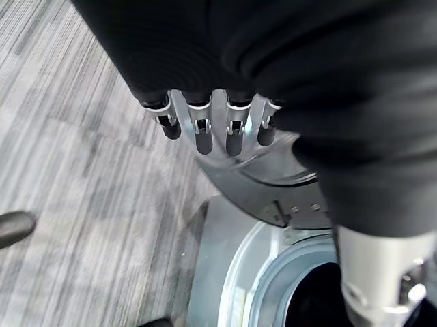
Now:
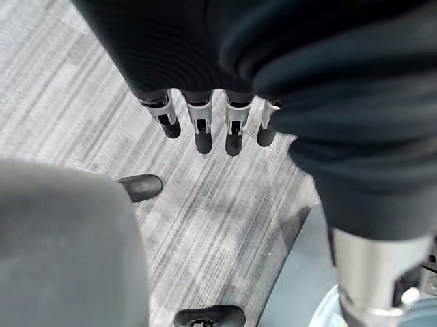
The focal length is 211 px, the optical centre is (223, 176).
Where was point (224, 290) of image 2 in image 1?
[143, 307]
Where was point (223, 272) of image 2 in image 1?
[139, 288]
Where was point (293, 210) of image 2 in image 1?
[195, 207]
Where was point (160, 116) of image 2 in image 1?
on the gripper
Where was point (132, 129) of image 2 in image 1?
out of view
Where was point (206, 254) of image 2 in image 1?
[113, 279]
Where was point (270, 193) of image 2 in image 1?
[169, 197]
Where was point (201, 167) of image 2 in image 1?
[84, 189]
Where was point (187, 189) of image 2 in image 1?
[72, 217]
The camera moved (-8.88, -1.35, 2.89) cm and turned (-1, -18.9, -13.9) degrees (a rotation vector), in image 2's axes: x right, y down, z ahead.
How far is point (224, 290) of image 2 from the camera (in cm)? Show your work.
Same point in image 1: (143, 307)
Lens distortion: small
Without the rotation = (143, 307) rotated by (1, 18.9, 13.9) degrees = (191, 278)
Disparity in x = 191 - 224 = -33 px
Pixels from centre = 191 - 223 = -32 px
Depth = (focal length * move right - pixels from centre * move ahead) / disparity = (211 * (-8.88) - (-32) * 2.89) / (-33) = (-1873.68 - (-92.48)) / (-33) = -1781.2 / (-33) = 54.0 cm
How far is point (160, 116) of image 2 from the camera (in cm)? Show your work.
Same point in image 1: it moves with the camera, so can't triangulate
Depth by eye ~ 13.7 cm
